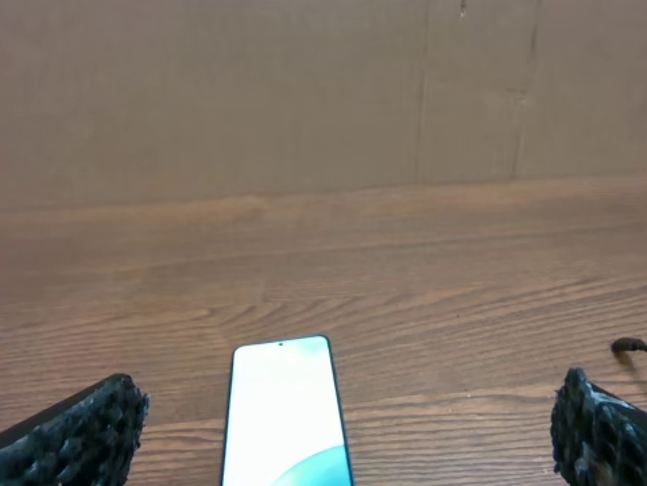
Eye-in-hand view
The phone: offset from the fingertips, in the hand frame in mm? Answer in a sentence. To land the fingertips on the phone, translate the gripper 42 mm left, 158 mm down and 121 mm forward.
